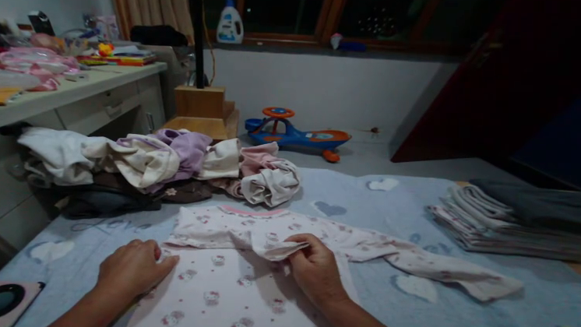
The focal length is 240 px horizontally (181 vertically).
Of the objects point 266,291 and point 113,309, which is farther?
point 266,291

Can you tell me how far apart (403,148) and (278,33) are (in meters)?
1.496

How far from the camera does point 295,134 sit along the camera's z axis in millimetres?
2047

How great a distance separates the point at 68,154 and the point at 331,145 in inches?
72.28

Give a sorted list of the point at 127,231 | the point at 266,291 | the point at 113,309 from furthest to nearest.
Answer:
the point at 127,231, the point at 266,291, the point at 113,309

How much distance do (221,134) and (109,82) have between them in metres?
0.382

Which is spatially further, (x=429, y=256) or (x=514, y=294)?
(x=429, y=256)

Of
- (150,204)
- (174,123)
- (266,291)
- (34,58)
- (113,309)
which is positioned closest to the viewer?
(113,309)

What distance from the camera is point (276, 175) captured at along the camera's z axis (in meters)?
0.552

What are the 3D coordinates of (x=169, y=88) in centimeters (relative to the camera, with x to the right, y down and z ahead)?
(-62.4, -51.7, 122.2)

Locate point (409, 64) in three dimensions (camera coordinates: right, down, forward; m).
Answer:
(0.796, -0.908, 2.128)

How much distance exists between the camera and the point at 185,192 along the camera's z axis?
488 millimetres

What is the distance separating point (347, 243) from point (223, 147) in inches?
14.29

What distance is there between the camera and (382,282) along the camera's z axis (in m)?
0.412

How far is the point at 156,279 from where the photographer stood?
0.283 metres

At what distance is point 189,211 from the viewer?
0.456m

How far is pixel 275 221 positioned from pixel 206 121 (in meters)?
0.619

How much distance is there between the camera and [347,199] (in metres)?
0.642

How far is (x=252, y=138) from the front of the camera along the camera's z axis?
205.4 centimetres

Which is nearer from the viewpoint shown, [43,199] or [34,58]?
[43,199]

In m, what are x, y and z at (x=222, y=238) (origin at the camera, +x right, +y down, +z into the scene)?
(-0.120, 0.180, 0.405)

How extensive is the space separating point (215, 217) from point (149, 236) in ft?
0.451

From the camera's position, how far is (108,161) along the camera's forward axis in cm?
43.7
